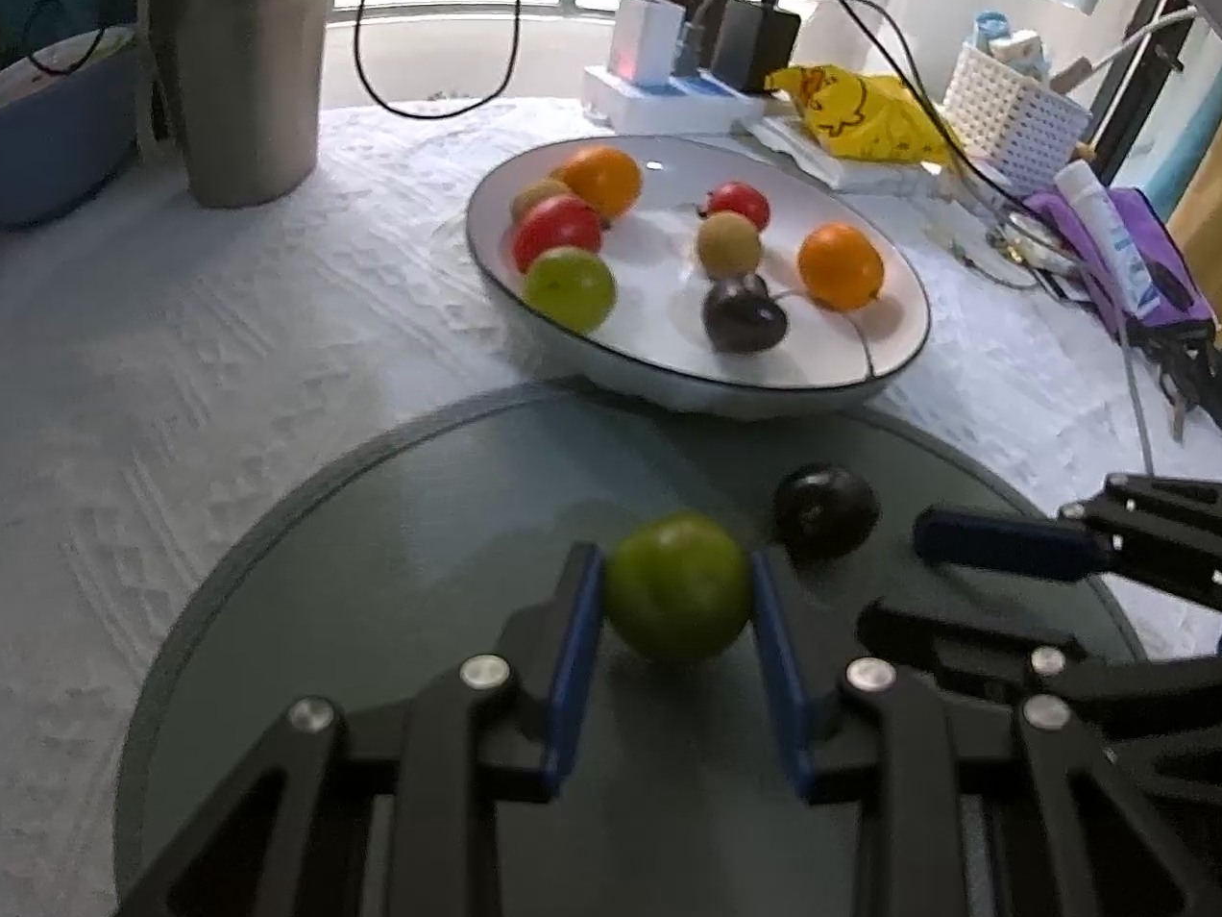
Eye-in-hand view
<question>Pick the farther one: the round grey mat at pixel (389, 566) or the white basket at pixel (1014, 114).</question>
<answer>the white basket</answer>
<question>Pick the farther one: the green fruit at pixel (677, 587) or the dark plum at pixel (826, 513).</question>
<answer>the dark plum</answer>
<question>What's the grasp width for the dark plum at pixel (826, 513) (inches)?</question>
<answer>1.2 inches</answer>
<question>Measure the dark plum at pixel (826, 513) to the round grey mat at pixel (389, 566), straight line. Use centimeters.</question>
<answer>11.0 centimeters</answer>
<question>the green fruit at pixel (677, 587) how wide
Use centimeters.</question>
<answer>3.1 centimeters</answer>
